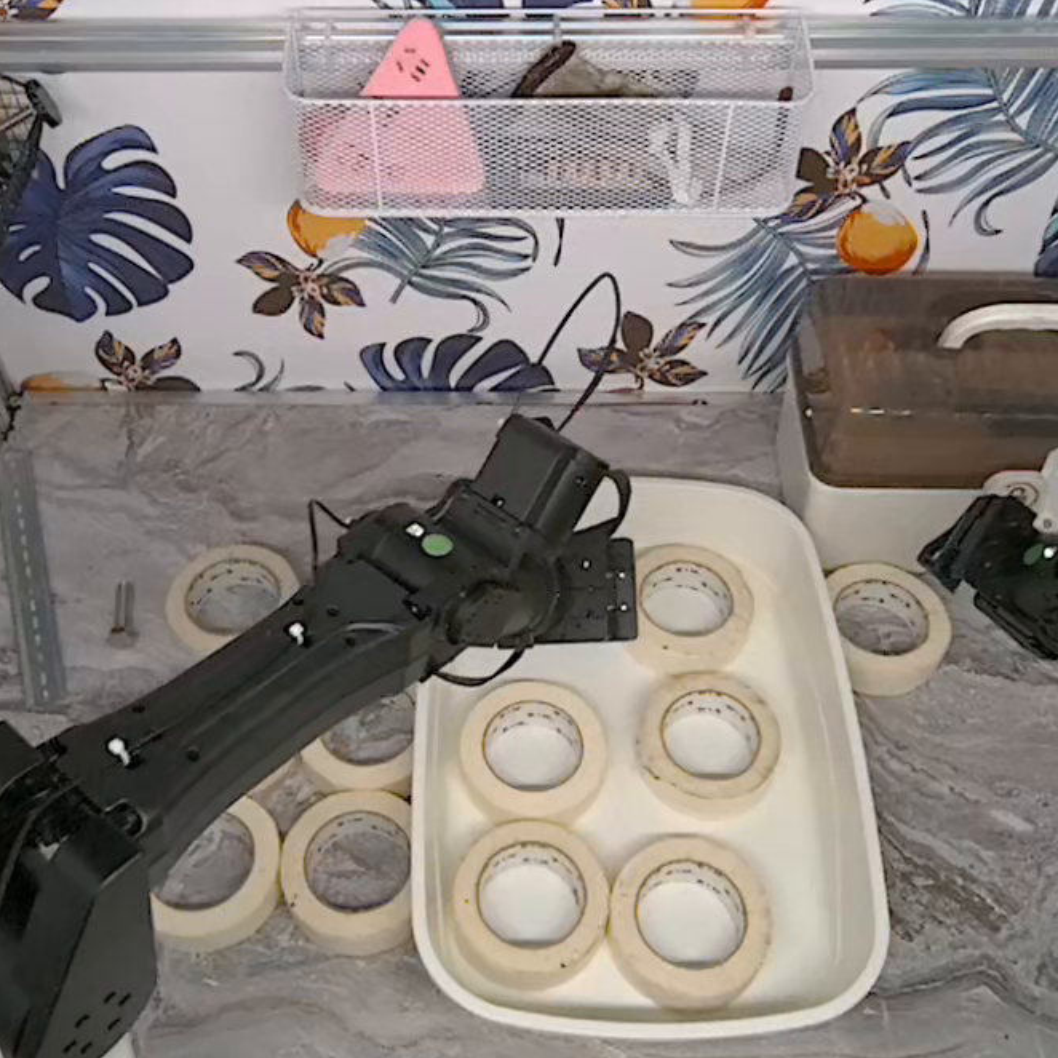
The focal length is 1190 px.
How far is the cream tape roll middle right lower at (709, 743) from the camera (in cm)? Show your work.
Real size ≈ 12.0 cm
Edges: (658, 794), (760, 692)
Size in pixels = √((760 - 658)² + (794 - 692)²) = 144 px
Distance from the camera = focal length × real size / size in pixels = 1190 × 12.0 / 144 = 99.2 cm
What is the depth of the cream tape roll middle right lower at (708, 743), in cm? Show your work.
Real size ≈ 11.1 cm
Edges: (658, 693), (759, 793)
Size in pixels = √((759 - 658)² + (793 - 693)²) = 142 px
Distance from the camera = focal length × real size / size in pixels = 1190 × 11.1 / 142 = 93.0 cm
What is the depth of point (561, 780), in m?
0.939
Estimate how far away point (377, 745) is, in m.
0.980
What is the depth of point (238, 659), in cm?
53.5
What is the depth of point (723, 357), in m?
1.224
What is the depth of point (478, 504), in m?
0.655
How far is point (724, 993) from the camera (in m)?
0.841
